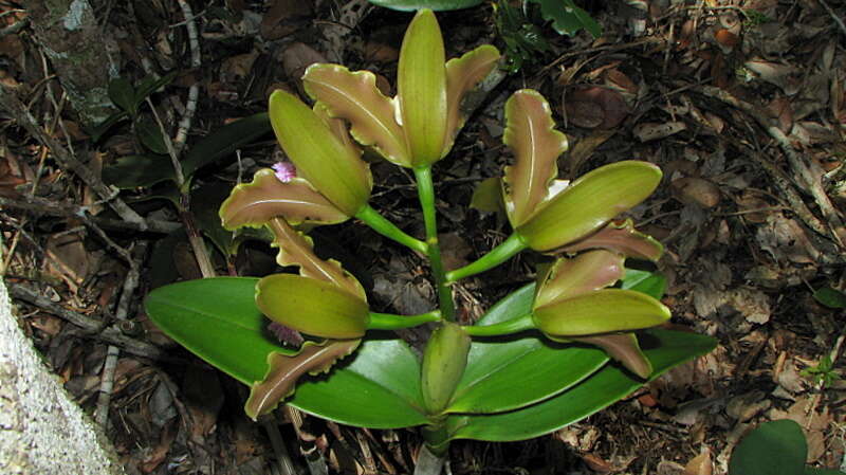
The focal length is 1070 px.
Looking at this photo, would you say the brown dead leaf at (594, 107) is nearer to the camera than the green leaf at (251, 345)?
No.
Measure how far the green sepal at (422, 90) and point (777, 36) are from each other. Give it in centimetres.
32.7 cm.
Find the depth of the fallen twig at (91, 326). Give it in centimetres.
42.4 cm.
